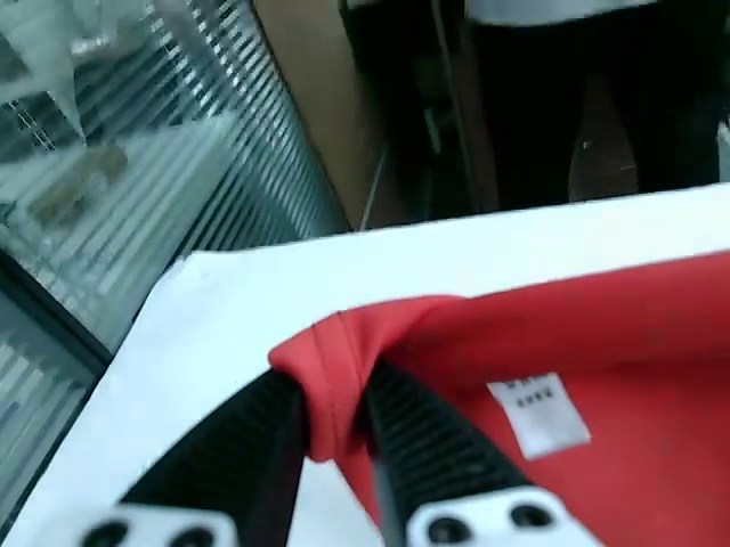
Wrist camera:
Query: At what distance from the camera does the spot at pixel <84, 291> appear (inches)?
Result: 25.9 in
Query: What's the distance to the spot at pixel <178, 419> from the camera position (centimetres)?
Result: 52.9 cm
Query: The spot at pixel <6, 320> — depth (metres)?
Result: 0.554 m
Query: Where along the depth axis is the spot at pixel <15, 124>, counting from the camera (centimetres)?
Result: 60.6 cm
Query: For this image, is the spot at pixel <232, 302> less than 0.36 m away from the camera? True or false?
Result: false
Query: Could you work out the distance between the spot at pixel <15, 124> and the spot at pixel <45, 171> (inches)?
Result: 2.4 in
